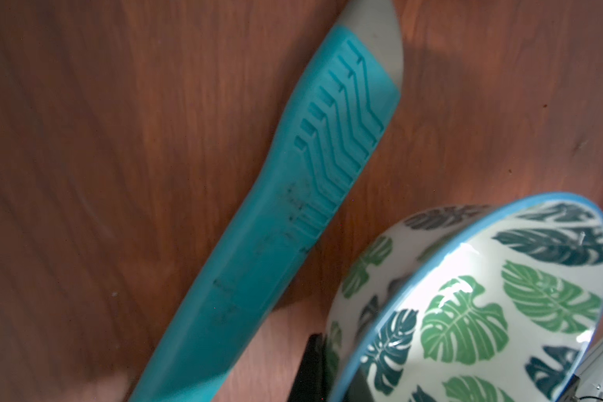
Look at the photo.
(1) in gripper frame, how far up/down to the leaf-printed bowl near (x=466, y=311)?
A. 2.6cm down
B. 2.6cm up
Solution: A. 2.6cm down
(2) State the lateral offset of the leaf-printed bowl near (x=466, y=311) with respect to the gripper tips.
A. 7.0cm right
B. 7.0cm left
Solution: A. 7.0cm right
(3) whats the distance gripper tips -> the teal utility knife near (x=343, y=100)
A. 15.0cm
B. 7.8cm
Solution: B. 7.8cm
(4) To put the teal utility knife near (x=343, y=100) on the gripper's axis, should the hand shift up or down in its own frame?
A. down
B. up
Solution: B. up
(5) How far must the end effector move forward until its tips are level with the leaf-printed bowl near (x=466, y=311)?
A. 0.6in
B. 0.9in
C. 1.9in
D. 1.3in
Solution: D. 1.3in
